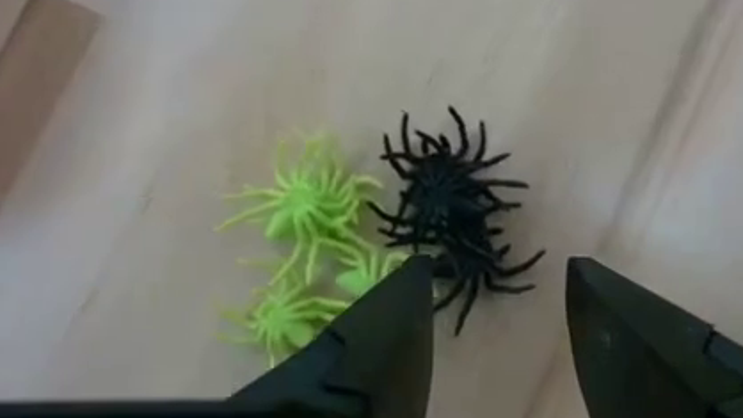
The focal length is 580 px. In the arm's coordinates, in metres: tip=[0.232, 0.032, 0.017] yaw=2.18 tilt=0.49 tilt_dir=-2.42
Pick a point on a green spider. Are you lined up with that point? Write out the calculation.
Green spider: pixel (308, 209)
Going straight down, the gripper lands at: (500, 278)
Error right in the image: about -0.046 m
Error up in the image: about 0.016 m
Image right, in the arm's axes = (cos(yaw), sin(yaw)) = (cos(2.18), sin(2.18)) = (-0.572, 0.820)
Image up, in the arm's axes = (-sin(yaw), cos(yaw)) = (-0.820, -0.572)
Move = error right * image right + error up * image up = -0.046 * (-0.572, 0.820) + 0.016 * (-0.820, -0.572) = (0.013, -0.047) m
Goal = tip + move = (0.232, 0.032) + (0.013, -0.047) = (0.245, -0.015) m
Distance to move = sqrt(0.013^2 + (-0.047)^2) = 0.049 m
Lined up (within 0.02 m)? 0.049 >= 0.02, so no
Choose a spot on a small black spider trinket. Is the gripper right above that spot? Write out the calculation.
Small black spider trinket: pixel (450, 203)
Going straight down, the gripper lands at: (500, 278)
Error right in the image: about -0.012 m
Error up in the image: about 0.018 m
Image right, in the arm's axes = (cos(yaw), sin(yaw)) = (cos(2.18), sin(2.18)) = (-0.572, 0.820)
Image up, in the arm's axes = (-sin(yaw), cos(yaw)) = (-0.820, -0.572)
Move = error right * image right + error up * image up = -0.012 * (-0.572, 0.820) + 0.018 * (-0.820, -0.572) = (-0.008, -0.020) m
Goal = tip + move = (0.232, 0.032) + (-0.008, -0.020) = (0.224, 0.012) m
Distance to move = sqrt((-0.008)^2 + (-0.020)^2) = 0.022 m
Lined up (within 0.02 m)? 0.022 >= 0.02, so no
